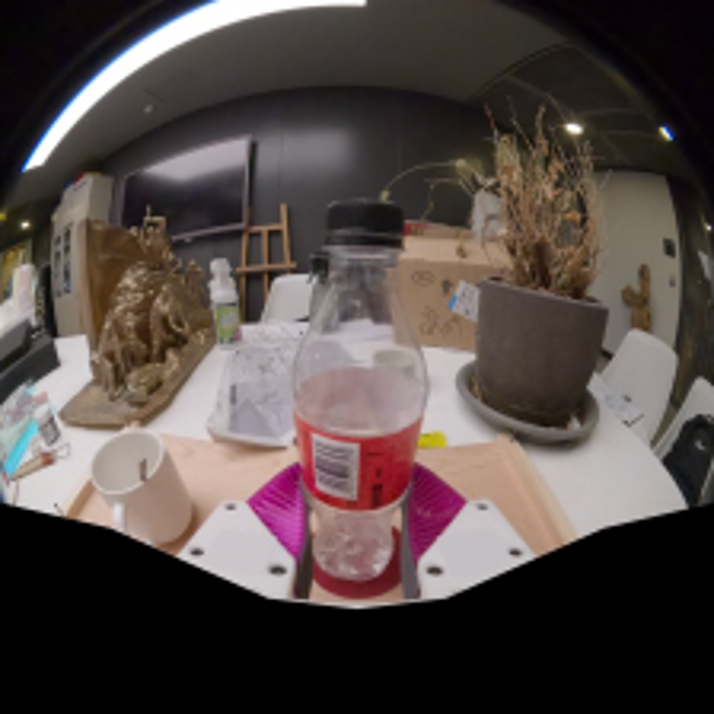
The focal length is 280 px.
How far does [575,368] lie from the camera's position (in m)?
0.281

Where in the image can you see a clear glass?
(256, 396)

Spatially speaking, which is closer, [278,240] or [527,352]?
[527,352]

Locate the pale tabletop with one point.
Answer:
(635, 473)

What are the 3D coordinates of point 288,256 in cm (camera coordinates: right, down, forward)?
(-55.1, -77.5, 204.2)

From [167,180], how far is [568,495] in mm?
3021

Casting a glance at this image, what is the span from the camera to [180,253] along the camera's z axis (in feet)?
6.497

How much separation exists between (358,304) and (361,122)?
100.93 inches

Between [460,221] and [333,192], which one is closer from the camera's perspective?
[333,192]

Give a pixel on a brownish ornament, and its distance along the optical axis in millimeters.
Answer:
(145, 333), 442 millimeters

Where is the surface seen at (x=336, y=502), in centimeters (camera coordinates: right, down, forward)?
(-0.9, 6.1, 10.4)

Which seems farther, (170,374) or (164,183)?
(164,183)

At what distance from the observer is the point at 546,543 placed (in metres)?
0.168

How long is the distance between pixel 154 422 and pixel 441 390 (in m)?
0.493

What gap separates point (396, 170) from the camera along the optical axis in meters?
1.927

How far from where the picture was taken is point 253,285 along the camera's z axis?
7.029ft

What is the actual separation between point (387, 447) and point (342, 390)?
0.087 ft

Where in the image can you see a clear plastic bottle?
(358, 400)

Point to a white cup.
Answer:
(138, 482)

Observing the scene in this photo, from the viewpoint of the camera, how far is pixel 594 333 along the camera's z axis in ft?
0.854

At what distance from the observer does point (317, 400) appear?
9.2cm

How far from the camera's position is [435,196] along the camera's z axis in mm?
2023
